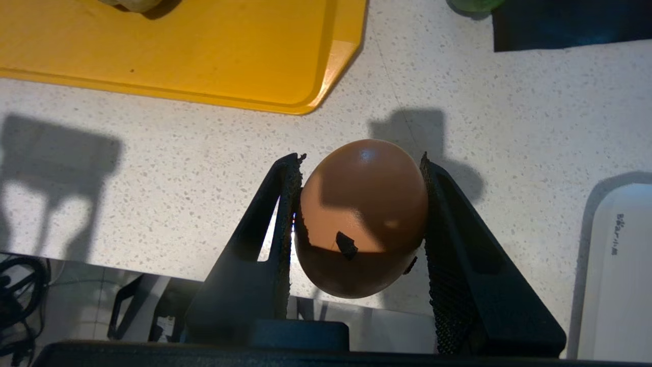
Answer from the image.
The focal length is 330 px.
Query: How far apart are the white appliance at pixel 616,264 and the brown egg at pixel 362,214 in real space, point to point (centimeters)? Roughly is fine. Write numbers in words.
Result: Twenty-seven centimetres
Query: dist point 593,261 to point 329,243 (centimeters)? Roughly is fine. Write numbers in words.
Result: Twenty-nine centimetres
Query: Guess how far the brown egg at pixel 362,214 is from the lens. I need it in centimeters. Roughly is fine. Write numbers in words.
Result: Ten centimetres
